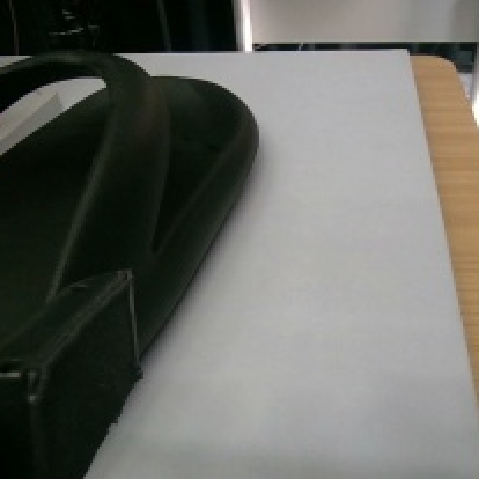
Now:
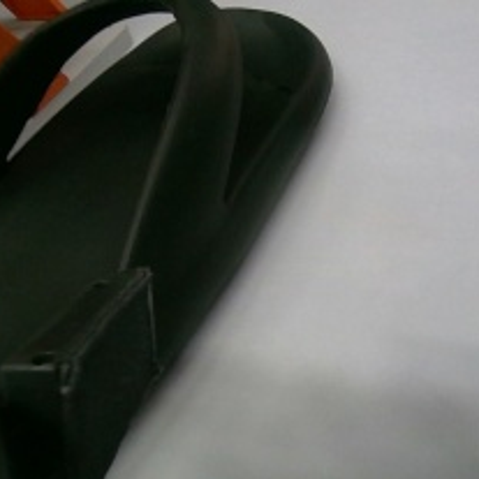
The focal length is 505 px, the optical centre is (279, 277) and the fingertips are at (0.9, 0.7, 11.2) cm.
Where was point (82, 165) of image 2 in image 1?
[4, 222]
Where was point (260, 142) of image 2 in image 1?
[189, 195]
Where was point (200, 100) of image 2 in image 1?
[127, 153]
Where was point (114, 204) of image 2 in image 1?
[38, 259]
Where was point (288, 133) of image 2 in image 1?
[216, 187]
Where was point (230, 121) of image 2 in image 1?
[157, 174]
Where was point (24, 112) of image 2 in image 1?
out of view
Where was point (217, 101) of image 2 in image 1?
[144, 154]
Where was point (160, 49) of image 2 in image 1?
[89, 112]
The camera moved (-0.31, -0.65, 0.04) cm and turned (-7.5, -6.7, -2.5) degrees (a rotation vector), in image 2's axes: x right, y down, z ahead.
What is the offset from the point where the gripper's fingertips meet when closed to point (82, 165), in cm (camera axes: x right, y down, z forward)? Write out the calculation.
In image 1: (4, 222)
Lens distortion: small
Corrected for the turn = (4, 222) rotated by (7.5, 6.7, 2.5) degrees = (75, 148)
Shift in y = 148 - 165 = -17 px
Pixels from centre = 148 - 277 = -129 px
Depth = (focal length · move down - pixels from centre · move ahead) / shift = (505 · (-0.65) - (-129) · 0.04) / (-17) = (-328.25 - (-5.16)) / (-17) = -323.09 / (-17) = 19.0 cm
Right of the camera = (x - centre x) · depth / focal length = (82 - 279) · 19.0 / 505 = -7.4 cm
Down from the camera = (y - centre y) · depth / focal length = (165 - 277) · 19.0 / 505 = -4.2 cm
From the fingertips = (right, down, depth) - fingertips = (-7.4, -4.2, 19.0) - (0.9, 0.7, 11.2) = (-8.3, -4.9, 7.8) cm
Between the fingers? no
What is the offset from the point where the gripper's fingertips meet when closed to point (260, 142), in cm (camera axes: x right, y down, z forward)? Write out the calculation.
In image 1: (189, 195)
Lens distortion: small
Corrected for the turn = (189, 195) rotated by (7.5, 6.7, 2.5) degrees = (252, 124)
Shift in y = 124 - 142 = -18 px
Pixels from centre = 124 - 277 = -153 px
Depth = (focal length · move down - pixels from centre · move ahead) / shift = (505 · (-0.65) - (-153) · 0.04) / (-18) = (-328.25 - (-6.12)) / (-18) = -322.13 / (-18) = 17.9 cm
Right of the camera = (x - centre x) · depth / focal length = (260 - 279) · 17.9 / 505 = -0.7 cm
Down from the camera = (y - centre y) · depth / focal length = (142 - 277) · 17.9 / 505 = -4.8 cm
From the fingertips = (right, down, depth) - fingertips = (-0.7, -4.8, 17.9) - (0.9, 0.7, 11.2) = (-1.6, -5.5, 6.7) cm
Between the fingers? no
